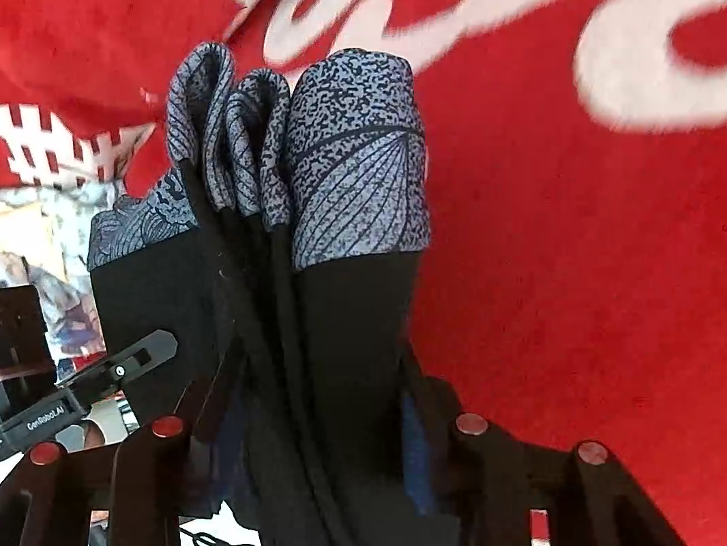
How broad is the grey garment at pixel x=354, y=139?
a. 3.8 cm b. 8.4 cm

a. 3.8 cm

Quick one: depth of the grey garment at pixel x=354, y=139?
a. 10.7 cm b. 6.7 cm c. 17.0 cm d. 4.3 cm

a. 10.7 cm

